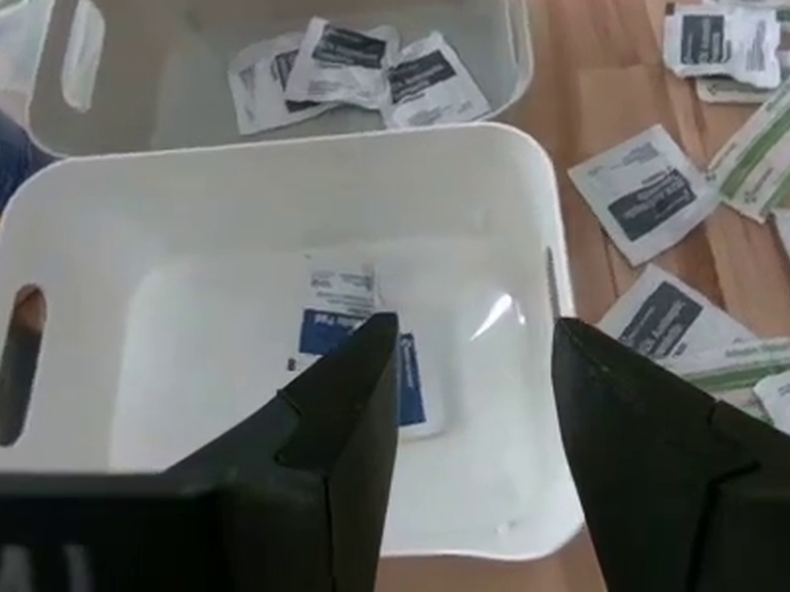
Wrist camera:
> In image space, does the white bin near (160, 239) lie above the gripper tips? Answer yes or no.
Yes.
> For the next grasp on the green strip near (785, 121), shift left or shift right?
I'm going with right.
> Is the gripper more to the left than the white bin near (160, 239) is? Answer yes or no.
no
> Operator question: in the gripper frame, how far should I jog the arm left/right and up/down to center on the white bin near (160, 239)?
The gripper should go 12.9 cm to the left and 3.9 cm down.
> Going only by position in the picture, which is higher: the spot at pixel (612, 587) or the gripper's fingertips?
The gripper's fingertips are higher in the picture.
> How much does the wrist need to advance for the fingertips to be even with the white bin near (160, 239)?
About 16.7 cm, forward only.
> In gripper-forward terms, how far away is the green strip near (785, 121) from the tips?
I'd say 20.8 cm.
